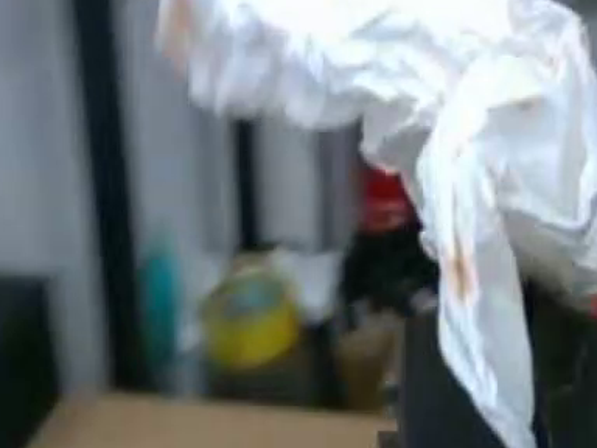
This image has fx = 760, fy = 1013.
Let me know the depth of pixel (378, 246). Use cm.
247.0 cm
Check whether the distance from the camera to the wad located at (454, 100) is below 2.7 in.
no
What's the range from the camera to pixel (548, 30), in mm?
132 mm
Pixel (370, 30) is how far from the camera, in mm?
136 mm
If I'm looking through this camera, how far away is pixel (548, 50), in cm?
13.0 cm
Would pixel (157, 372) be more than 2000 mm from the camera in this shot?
no
